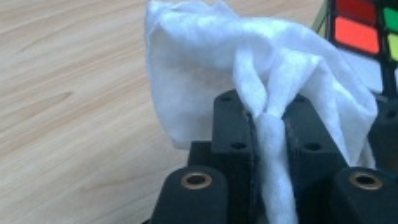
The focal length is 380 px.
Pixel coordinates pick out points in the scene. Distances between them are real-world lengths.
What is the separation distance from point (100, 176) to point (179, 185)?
0.391 feet

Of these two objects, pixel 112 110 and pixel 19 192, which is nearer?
pixel 19 192

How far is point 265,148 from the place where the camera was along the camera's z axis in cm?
8.3

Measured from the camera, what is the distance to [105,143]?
0.191 meters

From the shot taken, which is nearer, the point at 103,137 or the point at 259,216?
the point at 259,216

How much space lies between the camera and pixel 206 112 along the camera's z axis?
0.101 m

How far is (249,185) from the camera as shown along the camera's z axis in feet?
0.249

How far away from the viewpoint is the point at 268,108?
0.087 m

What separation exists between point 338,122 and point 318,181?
0.065ft

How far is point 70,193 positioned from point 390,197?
0.470 ft

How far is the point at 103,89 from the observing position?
21.4cm

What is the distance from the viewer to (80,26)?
250mm

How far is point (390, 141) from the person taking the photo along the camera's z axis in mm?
92

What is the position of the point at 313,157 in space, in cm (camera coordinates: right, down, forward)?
(2.3, 0.9, 7.3)

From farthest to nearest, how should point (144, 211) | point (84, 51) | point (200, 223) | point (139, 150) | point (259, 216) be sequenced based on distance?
point (84, 51) → point (139, 150) → point (144, 211) → point (259, 216) → point (200, 223)

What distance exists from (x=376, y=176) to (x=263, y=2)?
242mm

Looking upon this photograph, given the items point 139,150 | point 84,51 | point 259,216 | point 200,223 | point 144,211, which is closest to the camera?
point 200,223

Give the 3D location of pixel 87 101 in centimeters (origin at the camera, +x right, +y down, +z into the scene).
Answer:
(-6.0, -0.6, 20.8)

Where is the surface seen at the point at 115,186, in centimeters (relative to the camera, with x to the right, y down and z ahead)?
(-3.8, 3.4, 17.5)

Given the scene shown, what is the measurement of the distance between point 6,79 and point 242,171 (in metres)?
0.182

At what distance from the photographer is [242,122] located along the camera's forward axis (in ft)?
0.275

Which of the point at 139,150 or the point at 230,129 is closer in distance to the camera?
the point at 230,129
